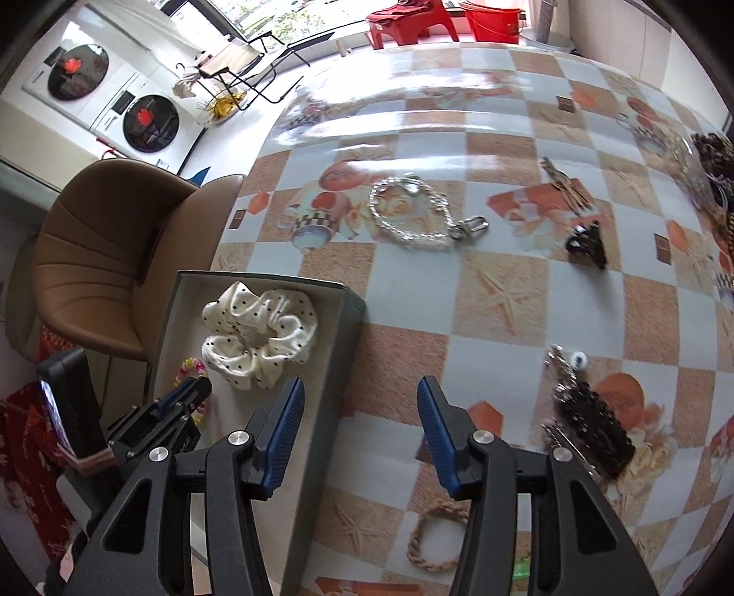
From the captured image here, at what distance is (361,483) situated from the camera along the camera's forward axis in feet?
0.580

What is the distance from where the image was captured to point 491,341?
0.170 metres

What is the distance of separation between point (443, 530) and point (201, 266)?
22.42 inches

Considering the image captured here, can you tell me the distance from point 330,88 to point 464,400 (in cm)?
40.5

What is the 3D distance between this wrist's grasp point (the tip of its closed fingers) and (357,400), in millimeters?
70

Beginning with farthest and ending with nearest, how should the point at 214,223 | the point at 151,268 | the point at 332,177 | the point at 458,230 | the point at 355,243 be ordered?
the point at 151,268 → the point at 214,223 → the point at 332,177 → the point at 355,243 → the point at 458,230

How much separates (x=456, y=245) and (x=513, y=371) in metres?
0.098

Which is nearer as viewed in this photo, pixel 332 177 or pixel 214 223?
pixel 332 177

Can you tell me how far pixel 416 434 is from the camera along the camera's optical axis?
0.173 m

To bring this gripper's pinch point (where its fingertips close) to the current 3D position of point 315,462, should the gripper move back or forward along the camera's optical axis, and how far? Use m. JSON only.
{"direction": "forward", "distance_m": 0.040}

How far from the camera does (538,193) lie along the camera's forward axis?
17.6 cm

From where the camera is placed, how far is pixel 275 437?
0.257 feet

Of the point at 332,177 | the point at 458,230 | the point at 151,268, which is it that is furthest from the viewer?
the point at 151,268

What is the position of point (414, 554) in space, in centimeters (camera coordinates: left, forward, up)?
(-3.9, 14.4, -17.1)

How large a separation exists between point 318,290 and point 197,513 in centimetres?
28.4

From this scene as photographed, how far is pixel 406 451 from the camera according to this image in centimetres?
17.2

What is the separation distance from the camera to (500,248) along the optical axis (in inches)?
7.09

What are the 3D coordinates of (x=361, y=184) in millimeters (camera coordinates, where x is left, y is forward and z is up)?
(-2, 239, 118)

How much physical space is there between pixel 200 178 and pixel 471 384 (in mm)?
1945

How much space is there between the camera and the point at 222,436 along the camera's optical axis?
224 millimetres

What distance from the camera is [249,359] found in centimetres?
19.5

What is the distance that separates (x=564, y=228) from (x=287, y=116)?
14.37 inches

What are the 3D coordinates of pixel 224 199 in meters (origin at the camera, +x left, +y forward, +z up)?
(0.294, 0.530, 0.250)

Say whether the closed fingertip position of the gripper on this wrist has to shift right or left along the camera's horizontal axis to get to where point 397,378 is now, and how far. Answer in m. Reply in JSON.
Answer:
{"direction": "right", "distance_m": 0.025}

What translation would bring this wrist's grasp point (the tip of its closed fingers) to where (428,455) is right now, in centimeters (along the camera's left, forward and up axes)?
(-4.5, 3.8, -5.7)

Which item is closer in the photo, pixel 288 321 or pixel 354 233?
pixel 288 321

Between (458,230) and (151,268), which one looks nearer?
(458,230)
